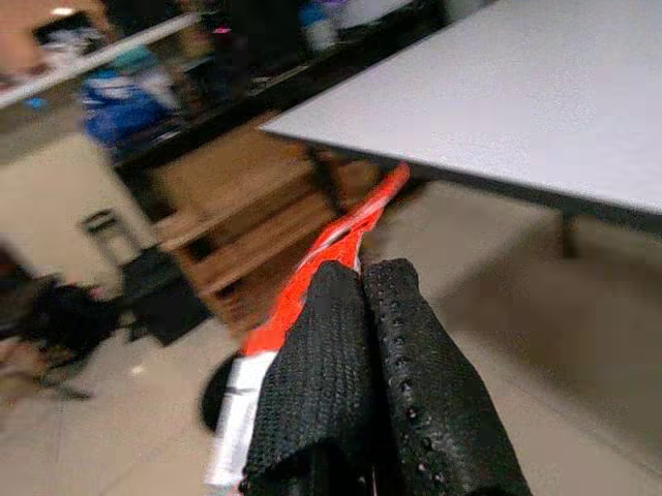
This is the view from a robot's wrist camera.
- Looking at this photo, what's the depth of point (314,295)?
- Looks like 78 mm.
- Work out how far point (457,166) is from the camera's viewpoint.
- The camera is 398 mm from point (457,166).
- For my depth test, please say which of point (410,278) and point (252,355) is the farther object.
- Probably point (252,355).
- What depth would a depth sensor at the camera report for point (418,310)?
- Close to 75 mm.
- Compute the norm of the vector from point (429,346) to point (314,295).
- I'd say 23 mm.
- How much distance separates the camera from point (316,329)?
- Looks like 67 mm.
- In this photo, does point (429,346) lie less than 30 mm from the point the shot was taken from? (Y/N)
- N.
